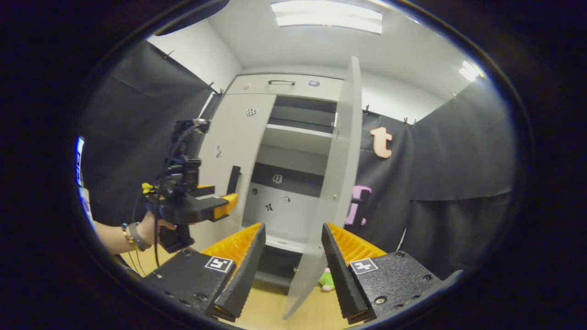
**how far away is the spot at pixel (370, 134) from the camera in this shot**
1013 millimetres.

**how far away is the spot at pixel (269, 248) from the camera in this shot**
701 millimetres.

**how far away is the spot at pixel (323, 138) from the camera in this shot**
489 millimetres.

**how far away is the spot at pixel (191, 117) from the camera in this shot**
1007 millimetres.

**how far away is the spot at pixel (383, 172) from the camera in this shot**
936 millimetres.

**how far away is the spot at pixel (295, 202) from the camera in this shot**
736 millimetres.

